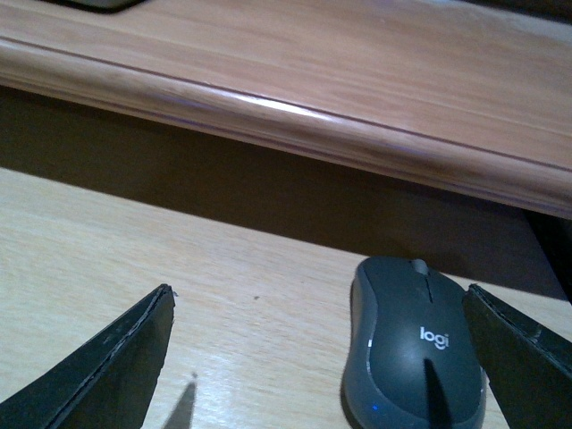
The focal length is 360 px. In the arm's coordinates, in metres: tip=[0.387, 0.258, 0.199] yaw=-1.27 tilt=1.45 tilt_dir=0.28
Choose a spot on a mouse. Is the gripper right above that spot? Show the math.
Mouse: at (416, 343)
Spot straight below the gripper: (279, 415)
Error right in the picture ≈ 0.050 m
Error up in the picture ≈ 0.016 m
Picture right, in the arm's axes = (cos(yaw), sin(yaw)) = (cos(-1.27), sin(-1.27)) = (0.296, -0.955)
Picture up, in the arm's axes = (-sin(yaw), cos(yaw)) = (0.955, 0.296)
Move = error right · picture right + error up · picture up = 0.050 · (0.296, -0.955) + 0.016 · (0.955, 0.296) = (0.030, -0.043) m
Target = tip + move = (0.387, 0.258) + (0.030, -0.043) = (0.417, 0.215) m
Distance to move = √(0.030² + (-0.043)²) = 0.052 m
Lined up (within 0.02 m)? 0.052 ≥ 0.02, so no
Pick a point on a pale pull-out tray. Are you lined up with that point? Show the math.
Pale pull-out tray: at (180, 269)
Spot straight below the gripper: (279, 415)
Error right in the picture ≈ -0.056 m
Error up in the picture ≈ 0.069 m
Picture right, in the arm's axes = (cos(yaw), sin(yaw)) = (cos(-1.27), sin(-1.27)) = (0.296, -0.955)
Picture up, in the arm's axes = (-sin(yaw), cos(yaw)) = (0.955, 0.296)
Move = error right · picture right + error up · picture up = -0.056 · (0.296, -0.955) + 0.069 · (0.955, 0.296) = (0.049, 0.074) m
Target = tip + move = (0.387, 0.258) + (0.049, 0.074) = (0.436, 0.332) m
Distance to move = √(0.049² + 0.074²) = 0.089 m
Lined up (within 0.02 m)? 0.089 ≥ 0.02, so no
